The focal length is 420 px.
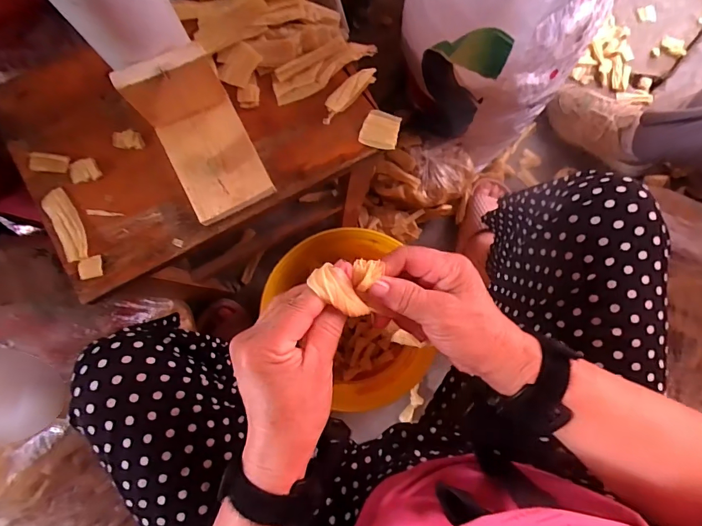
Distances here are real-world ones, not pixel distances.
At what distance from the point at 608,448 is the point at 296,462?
0.208m

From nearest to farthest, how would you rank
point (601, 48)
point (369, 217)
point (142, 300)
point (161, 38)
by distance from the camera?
point (161, 38)
point (142, 300)
point (369, 217)
point (601, 48)

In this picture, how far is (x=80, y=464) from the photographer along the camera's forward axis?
0.503 m

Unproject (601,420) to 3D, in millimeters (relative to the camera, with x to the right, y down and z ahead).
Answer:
(169, 107, 281)

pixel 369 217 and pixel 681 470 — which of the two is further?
pixel 369 217

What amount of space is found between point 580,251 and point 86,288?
45.8 centimetres

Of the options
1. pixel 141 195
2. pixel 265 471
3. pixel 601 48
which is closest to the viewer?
pixel 265 471

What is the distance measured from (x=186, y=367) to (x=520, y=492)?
329 millimetres

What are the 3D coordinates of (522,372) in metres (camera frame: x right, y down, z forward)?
(0.116, 0.074, 0.283)

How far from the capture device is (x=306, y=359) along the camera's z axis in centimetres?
26.4

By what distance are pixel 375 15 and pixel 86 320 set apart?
0.826 meters

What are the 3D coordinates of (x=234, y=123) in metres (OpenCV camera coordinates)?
(-0.114, -0.137, 0.408)

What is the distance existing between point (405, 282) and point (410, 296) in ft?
0.037

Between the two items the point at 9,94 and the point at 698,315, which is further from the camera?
the point at 698,315

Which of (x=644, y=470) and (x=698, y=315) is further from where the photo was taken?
(x=698, y=315)

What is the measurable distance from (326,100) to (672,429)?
0.385 metres

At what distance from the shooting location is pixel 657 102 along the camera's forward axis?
91.1cm

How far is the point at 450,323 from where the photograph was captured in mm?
278

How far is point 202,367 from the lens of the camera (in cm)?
42.5

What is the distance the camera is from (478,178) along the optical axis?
840 millimetres

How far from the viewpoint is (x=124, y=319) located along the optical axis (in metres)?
0.512

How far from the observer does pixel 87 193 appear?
0.410 meters

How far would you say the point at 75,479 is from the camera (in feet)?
1.622
